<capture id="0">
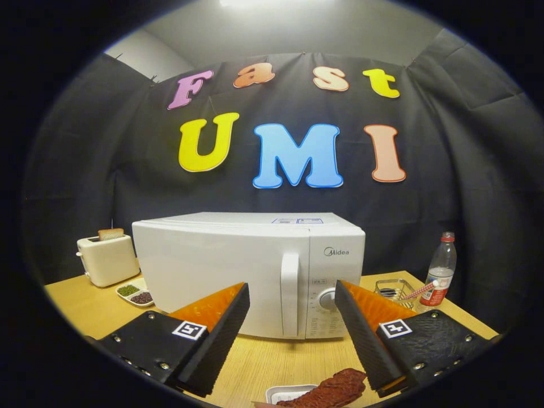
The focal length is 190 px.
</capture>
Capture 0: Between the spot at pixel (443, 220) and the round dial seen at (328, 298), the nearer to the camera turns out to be the round dial seen at (328, 298).
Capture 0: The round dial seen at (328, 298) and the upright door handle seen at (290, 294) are 5.6 centimeters apart.
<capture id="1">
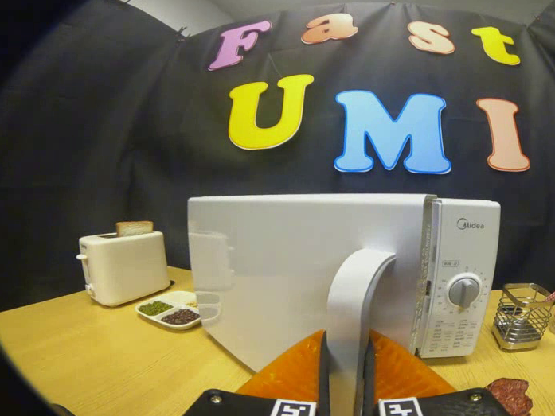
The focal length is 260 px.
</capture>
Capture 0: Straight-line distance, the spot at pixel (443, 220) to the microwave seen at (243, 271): 80.0 centimeters.
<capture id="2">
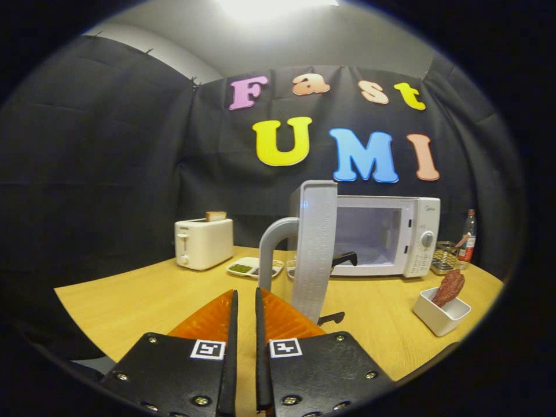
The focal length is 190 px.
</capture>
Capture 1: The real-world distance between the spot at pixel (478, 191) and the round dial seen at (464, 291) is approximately 53.4 centimeters.
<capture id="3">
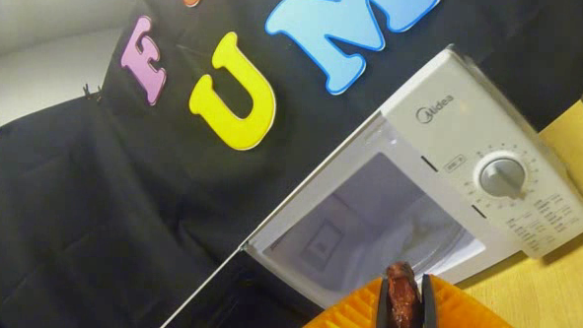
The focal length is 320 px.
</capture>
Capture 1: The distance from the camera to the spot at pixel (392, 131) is 68.2 centimeters.
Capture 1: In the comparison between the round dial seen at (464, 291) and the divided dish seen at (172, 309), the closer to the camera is the round dial.
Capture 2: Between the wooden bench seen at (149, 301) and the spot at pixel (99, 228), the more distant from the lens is the spot at pixel (99, 228).
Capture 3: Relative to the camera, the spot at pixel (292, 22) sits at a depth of 74.0 centimeters.
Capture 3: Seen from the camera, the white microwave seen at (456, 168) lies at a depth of 23.3 centimeters.
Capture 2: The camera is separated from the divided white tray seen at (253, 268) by 51.1 centimeters.
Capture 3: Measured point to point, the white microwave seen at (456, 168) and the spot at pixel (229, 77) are 79.4 centimeters apart.
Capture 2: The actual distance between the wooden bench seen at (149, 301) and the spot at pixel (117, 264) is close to 59.4 centimeters.
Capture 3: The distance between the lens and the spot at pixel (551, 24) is 42.2 centimeters.
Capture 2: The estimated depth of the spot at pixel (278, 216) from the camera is 90.7 centimeters.
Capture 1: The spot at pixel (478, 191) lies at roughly 57.1 centimeters from the camera.
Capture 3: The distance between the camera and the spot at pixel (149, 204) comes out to 119.0 centimeters.
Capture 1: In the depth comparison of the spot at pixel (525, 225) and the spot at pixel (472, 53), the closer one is the spot at pixel (525, 225).
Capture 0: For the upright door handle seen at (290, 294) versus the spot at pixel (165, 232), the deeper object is the spot at pixel (165, 232).
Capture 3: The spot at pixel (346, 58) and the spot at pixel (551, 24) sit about 46.1 centimeters from each other.
